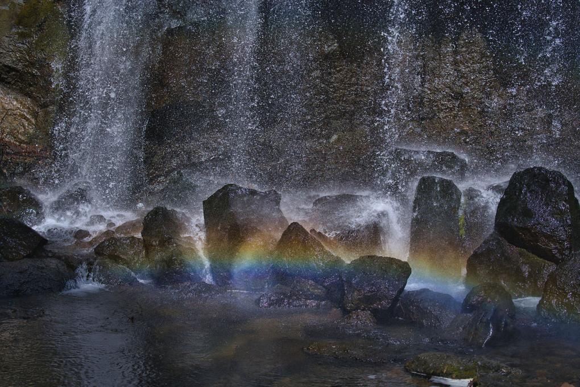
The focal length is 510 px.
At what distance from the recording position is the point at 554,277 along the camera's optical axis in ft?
20.3

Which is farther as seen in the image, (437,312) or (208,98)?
(208,98)

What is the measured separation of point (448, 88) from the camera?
10172mm

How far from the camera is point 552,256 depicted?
6883mm

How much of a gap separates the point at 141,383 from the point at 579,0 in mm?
10150

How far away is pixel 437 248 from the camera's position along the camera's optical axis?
8.06 metres

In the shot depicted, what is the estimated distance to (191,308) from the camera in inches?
248

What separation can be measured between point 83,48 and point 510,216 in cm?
897

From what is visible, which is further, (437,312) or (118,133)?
(118,133)

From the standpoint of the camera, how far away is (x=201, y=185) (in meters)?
10.9

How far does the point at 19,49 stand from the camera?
34.7 ft

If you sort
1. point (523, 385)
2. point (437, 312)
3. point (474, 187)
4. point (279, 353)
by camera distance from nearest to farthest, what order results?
point (523, 385) < point (279, 353) < point (437, 312) < point (474, 187)

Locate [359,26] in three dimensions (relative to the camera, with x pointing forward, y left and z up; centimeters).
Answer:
(1043, -141, 342)

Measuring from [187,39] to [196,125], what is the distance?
1.82 metres

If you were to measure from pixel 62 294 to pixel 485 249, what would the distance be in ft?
19.2

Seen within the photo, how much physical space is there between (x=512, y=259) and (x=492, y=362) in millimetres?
3011

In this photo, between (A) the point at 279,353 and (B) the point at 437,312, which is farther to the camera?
(B) the point at 437,312

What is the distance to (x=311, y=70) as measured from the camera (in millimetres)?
10570

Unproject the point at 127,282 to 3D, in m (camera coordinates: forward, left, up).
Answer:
(7.44, 2.38, -1.30)

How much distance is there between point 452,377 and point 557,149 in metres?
7.27

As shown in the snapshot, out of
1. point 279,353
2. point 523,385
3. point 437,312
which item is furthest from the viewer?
point 437,312

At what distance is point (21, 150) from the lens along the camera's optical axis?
34.8 ft

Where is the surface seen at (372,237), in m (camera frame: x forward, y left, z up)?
(8.56, -1.39, -0.73)
